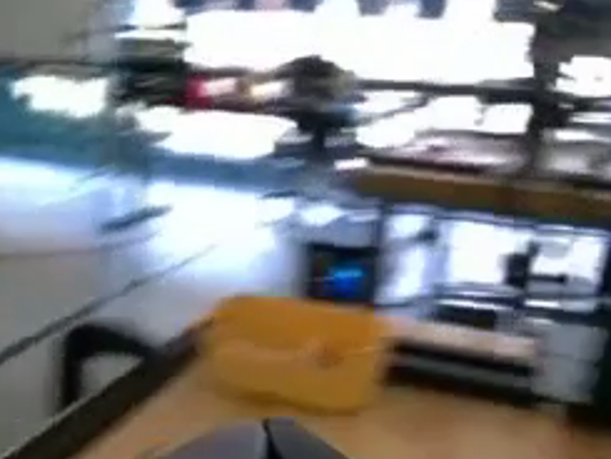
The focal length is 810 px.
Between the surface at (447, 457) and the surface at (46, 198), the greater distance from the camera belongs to the surface at (46, 198).
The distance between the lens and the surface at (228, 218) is 4.683 m.
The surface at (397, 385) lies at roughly 0.741 m from the camera.
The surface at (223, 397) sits 0.669 m from the camera.
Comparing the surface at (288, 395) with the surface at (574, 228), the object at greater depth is the surface at (574, 228).
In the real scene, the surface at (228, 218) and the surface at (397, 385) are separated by 3.984 m, point to point.
